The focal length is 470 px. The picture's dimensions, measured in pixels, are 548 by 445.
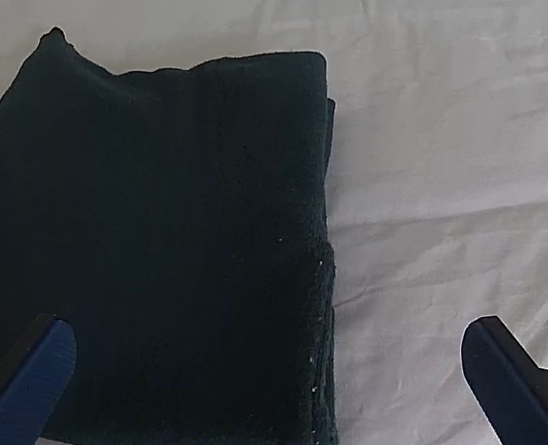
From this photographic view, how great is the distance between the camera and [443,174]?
301 millimetres

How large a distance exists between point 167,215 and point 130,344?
0.080 meters

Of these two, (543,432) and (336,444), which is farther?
(336,444)

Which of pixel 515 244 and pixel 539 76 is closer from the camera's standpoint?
pixel 515 244

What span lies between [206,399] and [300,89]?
0.209 m

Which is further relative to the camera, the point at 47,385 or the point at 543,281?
the point at 543,281

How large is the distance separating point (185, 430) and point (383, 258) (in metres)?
0.145

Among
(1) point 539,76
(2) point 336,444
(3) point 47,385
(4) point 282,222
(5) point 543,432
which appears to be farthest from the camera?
(1) point 539,76

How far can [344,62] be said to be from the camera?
383mm

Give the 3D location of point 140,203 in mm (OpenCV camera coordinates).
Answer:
(-80, -11, 275)

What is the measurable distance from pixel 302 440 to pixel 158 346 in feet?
0.276

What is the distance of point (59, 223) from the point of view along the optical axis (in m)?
0.269

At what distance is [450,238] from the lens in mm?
270

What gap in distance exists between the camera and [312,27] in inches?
16.35

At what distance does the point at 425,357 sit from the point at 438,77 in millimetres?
237

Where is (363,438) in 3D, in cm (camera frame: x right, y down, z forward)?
(4.4, 10.8, 21.5)

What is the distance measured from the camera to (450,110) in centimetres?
33.9

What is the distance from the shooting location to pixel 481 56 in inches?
14.59

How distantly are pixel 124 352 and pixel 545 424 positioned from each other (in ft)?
0.651

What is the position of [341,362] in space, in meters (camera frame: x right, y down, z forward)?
(0.036, 0.074, 0.241)

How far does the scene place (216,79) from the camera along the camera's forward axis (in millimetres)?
329

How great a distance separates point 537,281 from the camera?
24.7 cm

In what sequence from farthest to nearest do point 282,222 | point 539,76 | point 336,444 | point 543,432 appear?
point 539,76
point 282,222
point 336,444
point 543,432
